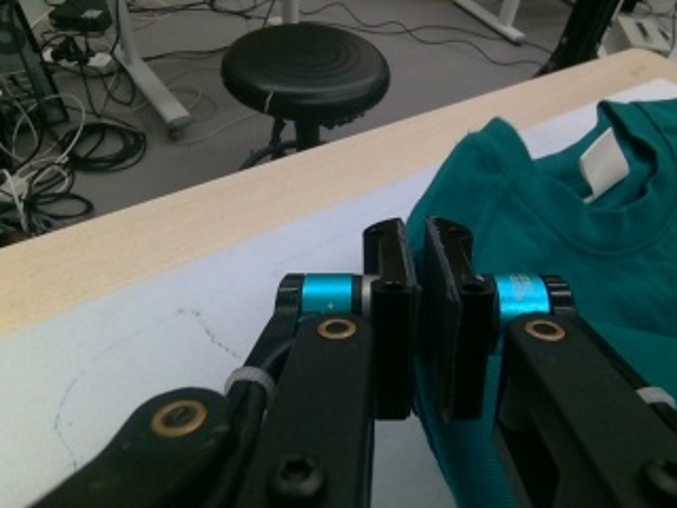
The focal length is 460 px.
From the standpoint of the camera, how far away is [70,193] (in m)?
1.204

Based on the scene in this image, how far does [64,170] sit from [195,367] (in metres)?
1.240

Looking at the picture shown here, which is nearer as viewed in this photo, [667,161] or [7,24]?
[667,161]

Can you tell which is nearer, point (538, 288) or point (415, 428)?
point (538, 288)

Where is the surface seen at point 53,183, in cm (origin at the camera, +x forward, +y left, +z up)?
(122.0, 72.1, 18.1)

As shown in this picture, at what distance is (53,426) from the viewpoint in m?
0.201

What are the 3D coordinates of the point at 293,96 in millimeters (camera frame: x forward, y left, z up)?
(788, 75, 268)

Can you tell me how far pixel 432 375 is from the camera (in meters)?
0.093

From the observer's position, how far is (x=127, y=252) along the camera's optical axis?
0.275 metres

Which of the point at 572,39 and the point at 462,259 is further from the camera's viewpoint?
the point at 572,39

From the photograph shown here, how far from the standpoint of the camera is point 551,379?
0.060 metres

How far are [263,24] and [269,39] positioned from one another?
1200 millimetres

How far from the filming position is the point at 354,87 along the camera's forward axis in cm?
81.5

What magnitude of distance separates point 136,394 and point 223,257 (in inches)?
3.42

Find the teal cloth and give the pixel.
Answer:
[667, 212]

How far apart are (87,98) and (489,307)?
5.503 feet

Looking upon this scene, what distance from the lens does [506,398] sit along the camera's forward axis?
7.4 cm

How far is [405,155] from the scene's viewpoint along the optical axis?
36.9 centimetres
